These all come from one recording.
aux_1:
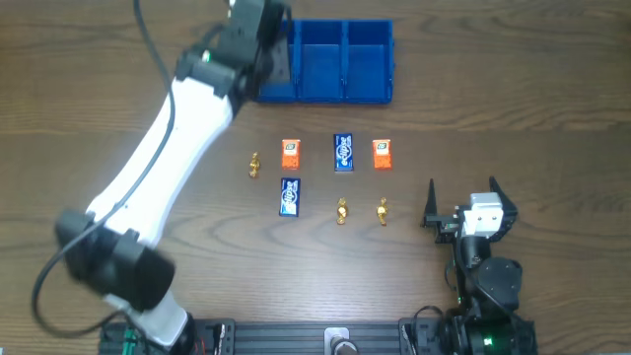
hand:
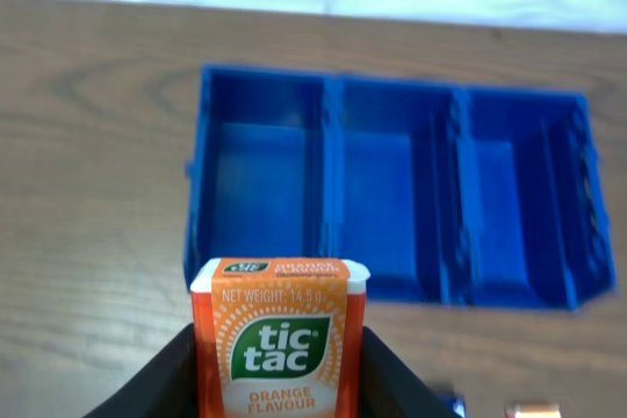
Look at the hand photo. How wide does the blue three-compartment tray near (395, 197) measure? about 17.1 cm
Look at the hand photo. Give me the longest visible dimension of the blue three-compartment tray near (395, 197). about 29.8 cm
